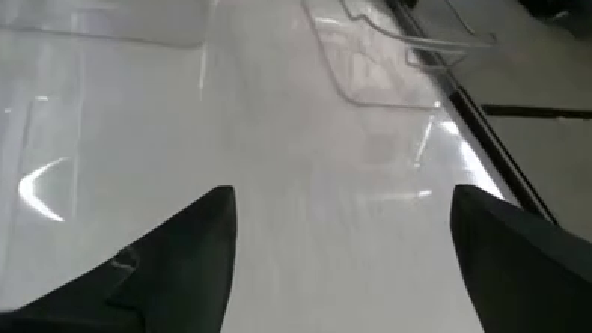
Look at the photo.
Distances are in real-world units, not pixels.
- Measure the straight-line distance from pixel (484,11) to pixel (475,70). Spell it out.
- Seven hundred sixty-five millimetres.
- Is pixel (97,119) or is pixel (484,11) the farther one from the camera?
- Pixel (484,11).
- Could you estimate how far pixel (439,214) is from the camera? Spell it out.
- Four hundred eighty-eight millimetres.
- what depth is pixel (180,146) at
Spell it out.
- Four hundred fifty millimetres.
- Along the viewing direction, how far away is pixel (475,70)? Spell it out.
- Two thousand four hundred twenty-nine millimetres.
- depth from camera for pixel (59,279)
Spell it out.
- Three hundred forty-five millimetres.
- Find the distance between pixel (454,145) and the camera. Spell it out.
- Five hundred sixty-six millimetres.
